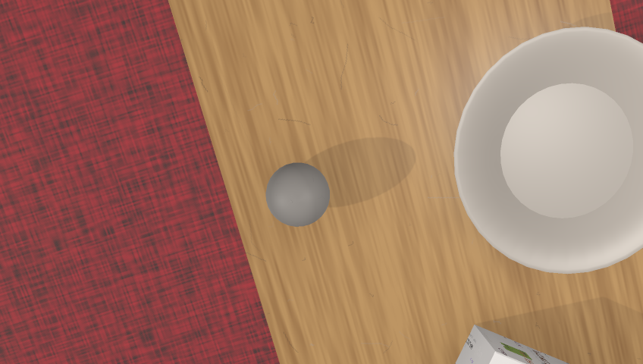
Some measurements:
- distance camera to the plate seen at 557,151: 44 centimetres.
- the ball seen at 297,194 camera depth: 40 centimetres.
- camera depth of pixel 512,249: 44 centimetres.
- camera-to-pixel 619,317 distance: 47 centimetres.
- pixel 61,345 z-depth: 45 centimetres.
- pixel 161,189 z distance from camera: 44 centimetres.
